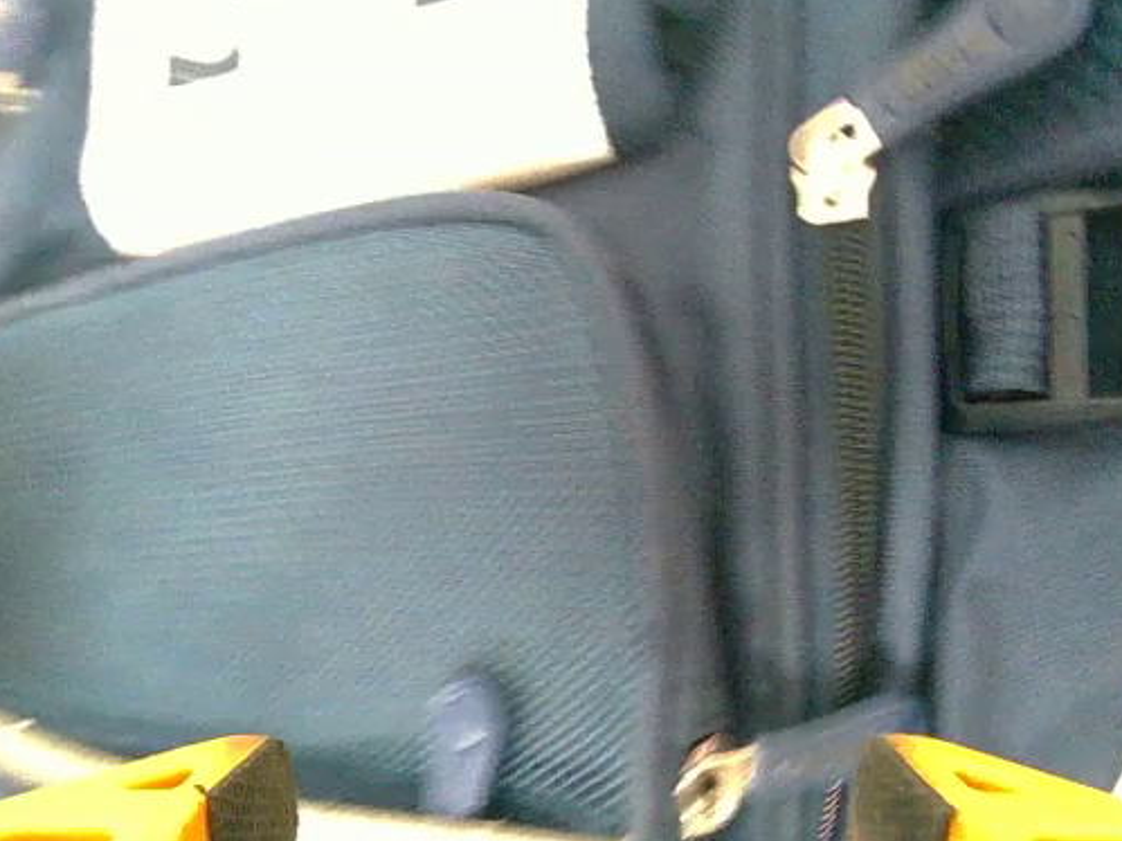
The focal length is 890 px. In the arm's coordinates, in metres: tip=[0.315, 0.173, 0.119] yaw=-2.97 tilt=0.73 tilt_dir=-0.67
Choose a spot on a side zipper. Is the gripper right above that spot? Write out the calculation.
Side zipper: at (853, 419)
Spot straight below the gripper: (728, 697)
Gap right in the image ≈ 0.018 m
Gap up in the image ≈ 0.040 m
Image right, in the arm's axes = (cos(yaw), sin(yaw)) = (cos(-2.97), sin(-2.97)) = (-0.985, -0.171)
Image up, in the arm's axes = (-sin(yaw), cos(yaw)) = (0.171, -0.985)
Move = gap right × image right + gap up × image up = 0.018 × (-0.985, -0.171) + 0.040 × (0.171, -0.985) = (-0.011, -0.042) m
Target = tip + move = (0.315, 0.173) + (-0.011, -0.042) = (0.304, 0.131) m
Length of the move = √((-0.011)² + (-0.042)²) = 0.043 m
Lined up (within 0.02 m)? 0.043 ≥ 0.02, so no
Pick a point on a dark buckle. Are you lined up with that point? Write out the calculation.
Dark buckle: at (1089, 295)
Spot straight below the gripper: (728, 697)
Gap right in the image ≈ 0.048 m
Gap up in the image ≈ 0.056 m
Image right, in the arm's axes = (cos(yaw), sin(yaw)) = (cos(-2.97), sin(-2.97)) = (-0.985, -0.171)
Image up, in the arm's axes = (-sin(yaw), cos(yaw)) = (0.171, -0.985)
Move = gap right × image right + gap up × image up = 0.048 × (-0.985, -0.171) + 0.056 × (0.171, -0.985) = (-0.038, -0.063) m
Target = tip + move = (0.315, 0.173) + (-0.038, -0.063) = (0.277, 0.110) m
Length of the move = √((-0.038)² + (-0.063)²) = 0.074 m
Lined up (within 0.02 m)? 0.074 ≥ 0.02, so no
